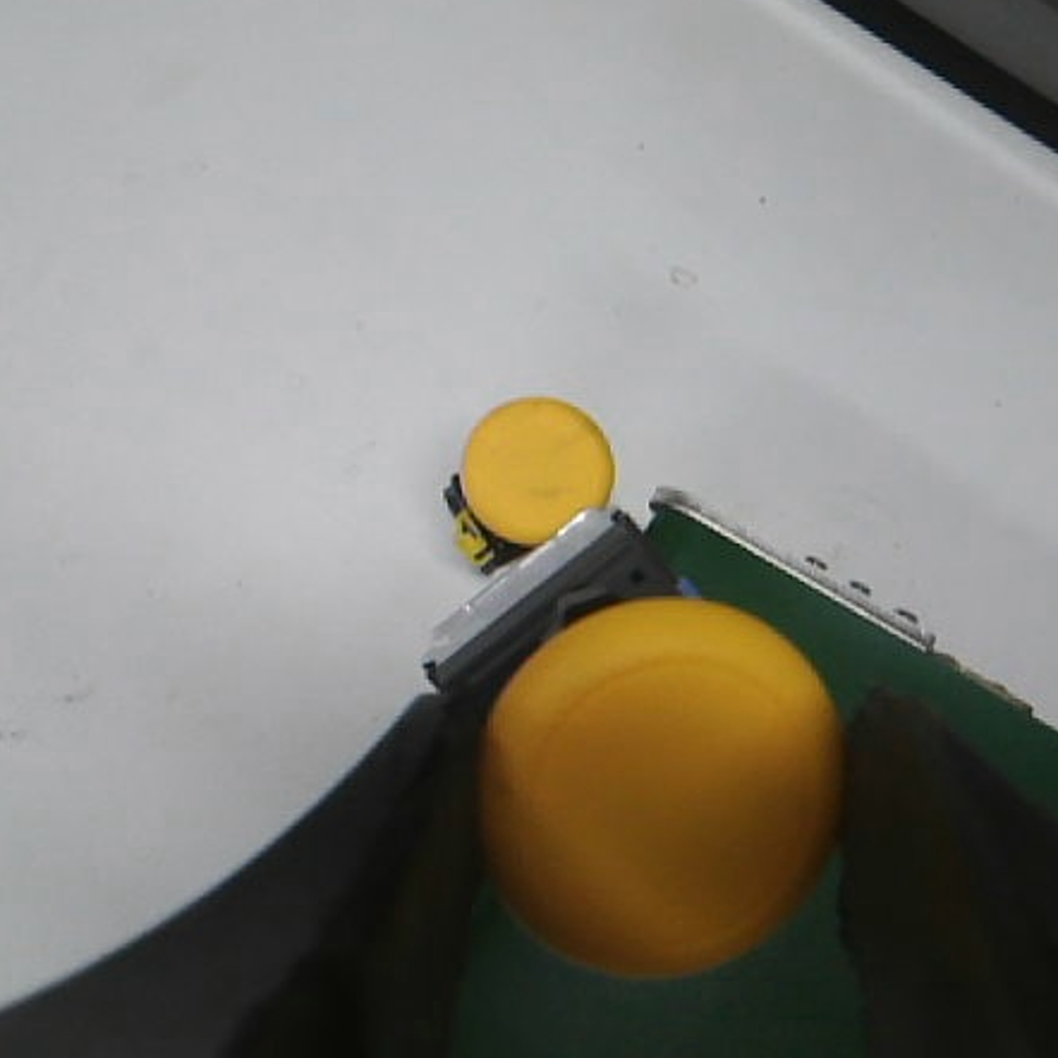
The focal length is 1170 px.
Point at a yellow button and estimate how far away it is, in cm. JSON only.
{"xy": [666, 752], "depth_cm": 11.9}
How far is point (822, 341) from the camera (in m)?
0.391
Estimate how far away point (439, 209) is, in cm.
37.5
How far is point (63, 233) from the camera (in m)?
0.351
